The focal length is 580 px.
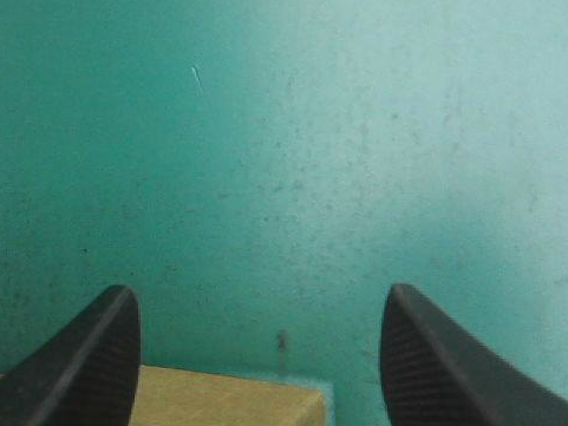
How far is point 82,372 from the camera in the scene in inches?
3.46

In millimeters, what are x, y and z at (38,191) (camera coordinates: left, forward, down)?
(142, 330, -12)

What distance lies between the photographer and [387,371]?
118mm

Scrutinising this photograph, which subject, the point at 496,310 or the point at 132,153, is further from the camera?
the point at 132,153

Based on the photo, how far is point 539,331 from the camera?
10.03 inches

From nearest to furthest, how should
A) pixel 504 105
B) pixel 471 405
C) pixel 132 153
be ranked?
1. pixel 471 405
2. pixel 504 105
3. pixel 132 153

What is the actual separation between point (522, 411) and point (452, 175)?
7.70 inches

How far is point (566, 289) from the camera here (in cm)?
25.2

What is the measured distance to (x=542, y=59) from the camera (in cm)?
25.4

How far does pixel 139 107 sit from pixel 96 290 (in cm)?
10.3

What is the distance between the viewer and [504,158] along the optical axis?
0.847ft

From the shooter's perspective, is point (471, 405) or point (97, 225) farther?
point (97, 225)

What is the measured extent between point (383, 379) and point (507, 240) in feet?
0.513

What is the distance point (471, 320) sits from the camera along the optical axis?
263 millimetres

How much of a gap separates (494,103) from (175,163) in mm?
158

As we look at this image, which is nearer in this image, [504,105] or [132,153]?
[504,105]

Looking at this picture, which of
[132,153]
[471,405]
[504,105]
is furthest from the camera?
[132,153]

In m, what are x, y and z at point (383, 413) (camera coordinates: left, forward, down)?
(-0.044, 0.274, 0.090)

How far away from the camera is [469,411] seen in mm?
81

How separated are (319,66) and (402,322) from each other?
0.197m

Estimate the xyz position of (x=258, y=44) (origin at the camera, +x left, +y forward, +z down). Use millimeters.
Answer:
(13, 293, -86)

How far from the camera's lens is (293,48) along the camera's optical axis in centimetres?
28.7

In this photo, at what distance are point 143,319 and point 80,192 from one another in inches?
3.12
